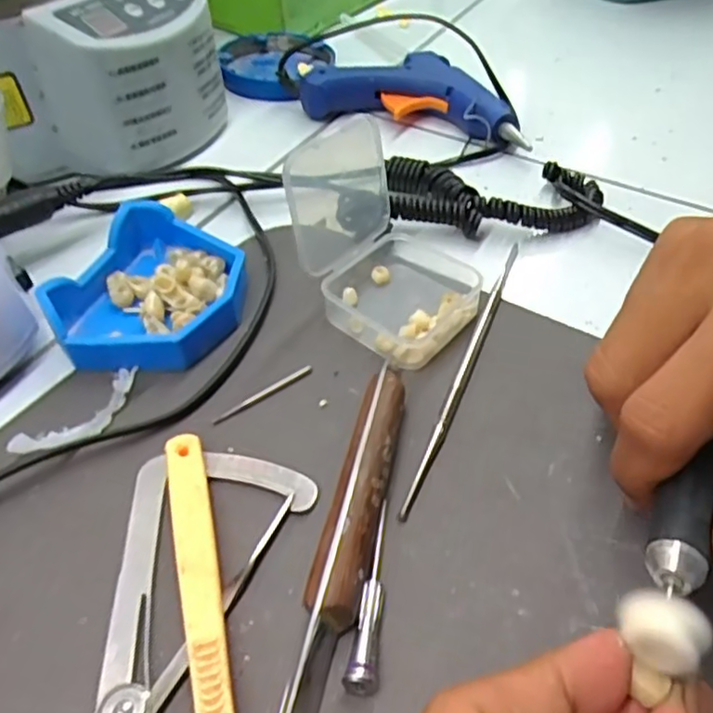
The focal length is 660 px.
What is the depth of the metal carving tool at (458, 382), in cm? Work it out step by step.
Edges: (517, 244), (402, 522)
Real span across the line of sight ≈ 12.3 cm
Span in pixels = sqrt((517 - 402)^2 + (522 - 244)^2) = 301 px
Depth = focal length * real span / span in pixels = 660 * 12.3 / 301 = 27.0 cm
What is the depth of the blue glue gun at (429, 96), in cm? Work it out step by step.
Edges: (298, 78), (512, 108)
Real span across the line of sight ≈ 13.7 cm
Span in pixels = sqrt((512 - 298)^2 + (108 - 78)^2) = 216 px
Depth = focal length * real span / span in pixels = 660 * 13.7 / 216 = 41.9 cm
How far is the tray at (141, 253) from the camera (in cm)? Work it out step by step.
Edges: (34, 292), (246, 292)
Real span across the line of sight ≈ 8.8 cm
Span in pixels = 246 - 34 = 212 px
Depth = focal length * real span / span in pixels = 660 * 8.8 / 212 = 27.4 cm
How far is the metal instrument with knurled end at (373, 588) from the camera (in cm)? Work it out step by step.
Edges: (382, 503), (371, 694)
Real span across the line of sight ≈ 5.8 cm
Span in pixels = sqrt((382 - 371)^2 + (694 - 503)^2) = 191 px
Depth = focal length * real span / span in pixels = 660 * 5.8 / 191 = 20.0 cm
